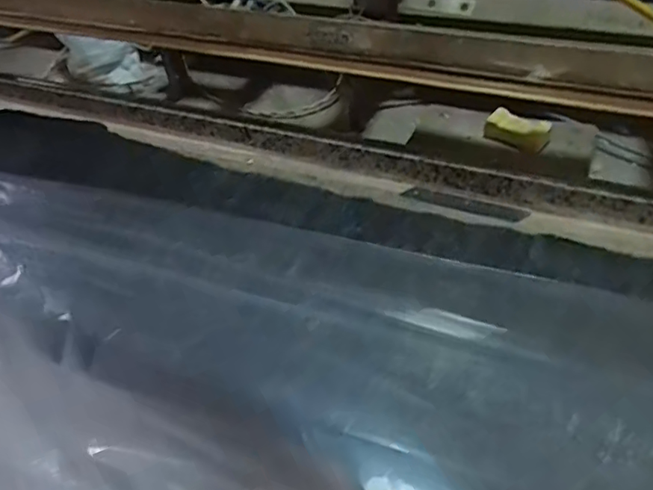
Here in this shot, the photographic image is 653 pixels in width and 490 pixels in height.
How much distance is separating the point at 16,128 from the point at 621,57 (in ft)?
1.848

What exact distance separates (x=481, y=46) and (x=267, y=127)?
0.685ft

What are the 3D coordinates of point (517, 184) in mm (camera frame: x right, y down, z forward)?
(147, -47, 423)

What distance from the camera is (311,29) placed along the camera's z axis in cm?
42.9

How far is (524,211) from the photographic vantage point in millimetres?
428

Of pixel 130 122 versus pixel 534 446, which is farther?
pixel 130 122

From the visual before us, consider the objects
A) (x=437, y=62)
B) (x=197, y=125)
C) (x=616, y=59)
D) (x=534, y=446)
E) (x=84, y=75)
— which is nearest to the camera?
(x=534, y=446)

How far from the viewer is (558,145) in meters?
0.451

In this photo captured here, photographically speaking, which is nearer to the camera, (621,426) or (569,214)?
(621,426)

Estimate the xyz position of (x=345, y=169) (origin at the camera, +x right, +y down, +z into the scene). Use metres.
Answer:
(0.017, -0.067, 0.486)

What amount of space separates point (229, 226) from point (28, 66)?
1.523 ft

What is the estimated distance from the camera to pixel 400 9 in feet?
1.807

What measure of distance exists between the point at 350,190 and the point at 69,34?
1.085ft

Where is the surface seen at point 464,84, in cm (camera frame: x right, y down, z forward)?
(9.9, -11.6, 39.5)

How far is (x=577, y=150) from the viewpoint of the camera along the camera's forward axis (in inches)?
17.89

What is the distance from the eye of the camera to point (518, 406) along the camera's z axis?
0.319 m

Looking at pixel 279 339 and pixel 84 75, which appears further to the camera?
pixel 84 75

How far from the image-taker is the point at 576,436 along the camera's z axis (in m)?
0.302

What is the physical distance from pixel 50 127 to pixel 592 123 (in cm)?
52.5

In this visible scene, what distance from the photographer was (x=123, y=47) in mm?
599

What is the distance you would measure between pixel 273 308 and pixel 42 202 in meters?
0.215

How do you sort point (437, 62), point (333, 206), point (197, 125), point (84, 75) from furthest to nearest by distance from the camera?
point (84, 75) → point (197, 125) → point (333, 206) → point (437, 62)

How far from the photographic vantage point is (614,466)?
0.947 feet
